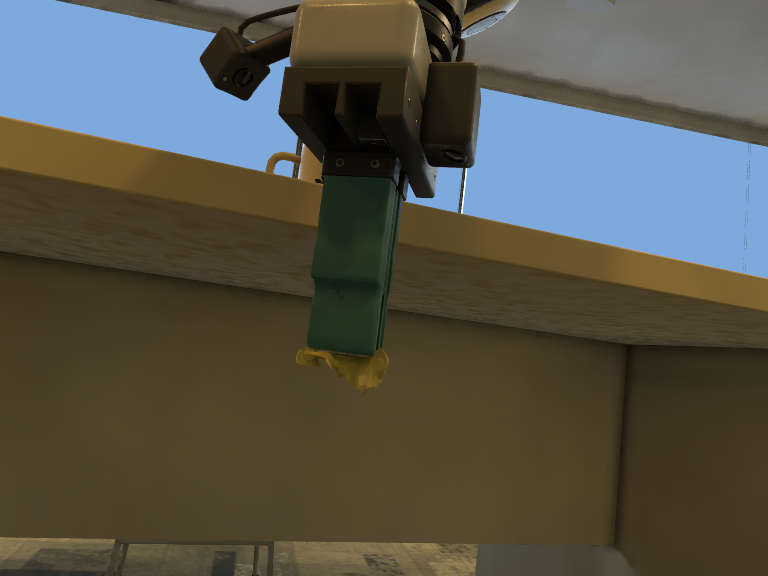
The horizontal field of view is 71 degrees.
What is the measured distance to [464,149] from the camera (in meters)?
0.223

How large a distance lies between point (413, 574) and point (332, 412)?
145.7 centimetres

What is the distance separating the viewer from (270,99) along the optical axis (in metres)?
3.343

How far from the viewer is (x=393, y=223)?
236 millimetres

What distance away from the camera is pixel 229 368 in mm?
955

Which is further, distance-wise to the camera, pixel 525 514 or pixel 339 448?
pixel 525 514

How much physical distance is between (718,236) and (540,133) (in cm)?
148.4

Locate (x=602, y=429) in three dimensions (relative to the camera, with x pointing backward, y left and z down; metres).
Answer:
(-1.184, -0.485, 0.314)

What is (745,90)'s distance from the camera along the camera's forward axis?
3.434m

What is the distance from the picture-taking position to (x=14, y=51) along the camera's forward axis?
3.118 meters

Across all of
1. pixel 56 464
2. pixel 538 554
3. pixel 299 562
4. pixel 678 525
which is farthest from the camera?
pixel 299 562

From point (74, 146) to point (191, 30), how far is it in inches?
135.68

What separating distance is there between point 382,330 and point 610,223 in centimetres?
378.3

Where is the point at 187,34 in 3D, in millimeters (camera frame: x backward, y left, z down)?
(-3296, 1214, -1566)

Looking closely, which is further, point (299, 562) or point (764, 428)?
point (299, 562)

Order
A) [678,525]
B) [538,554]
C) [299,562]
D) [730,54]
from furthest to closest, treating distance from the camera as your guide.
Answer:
[730,54], [299,562], [538,554], [678,525]

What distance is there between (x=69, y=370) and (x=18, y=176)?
2.053 feet

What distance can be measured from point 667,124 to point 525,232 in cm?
397.2

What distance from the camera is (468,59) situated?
3.468 m

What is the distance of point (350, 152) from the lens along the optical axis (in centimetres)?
22.4

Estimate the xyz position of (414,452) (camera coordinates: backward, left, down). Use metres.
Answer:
(-1.048, -0.060, 0.323)

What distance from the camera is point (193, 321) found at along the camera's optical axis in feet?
3.094

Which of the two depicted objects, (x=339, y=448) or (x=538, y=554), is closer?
(x=339, y=448)
